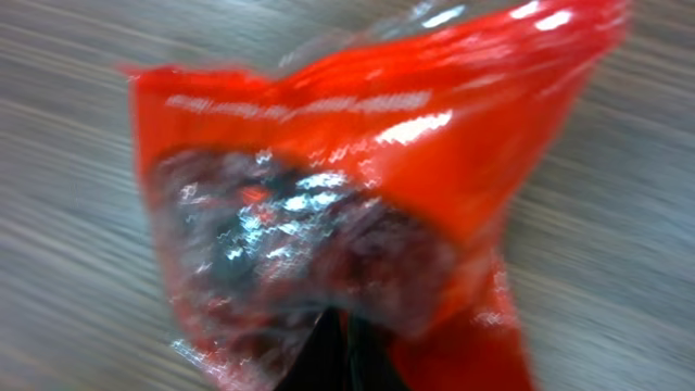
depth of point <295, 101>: 9.8 centimetres
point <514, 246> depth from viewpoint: 10.3 centimetres
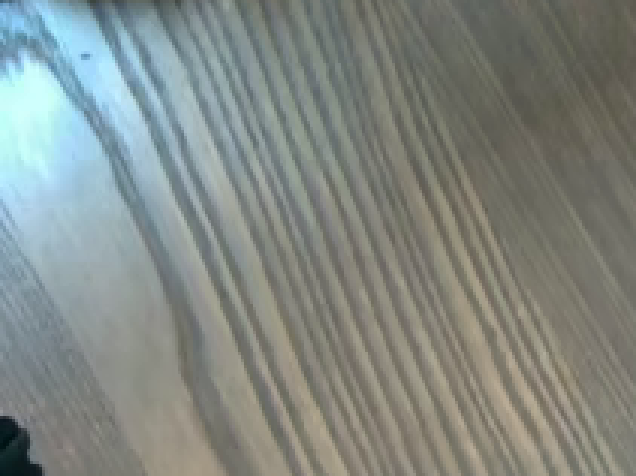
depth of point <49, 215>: 37.1 centimetres
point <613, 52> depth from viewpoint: 32.3 centimetres
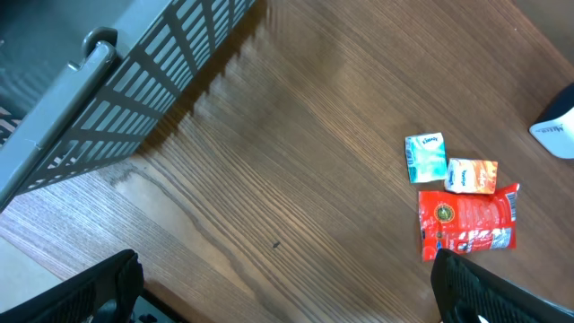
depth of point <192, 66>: 33.5 centimetres
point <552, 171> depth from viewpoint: 49.7 centimetres
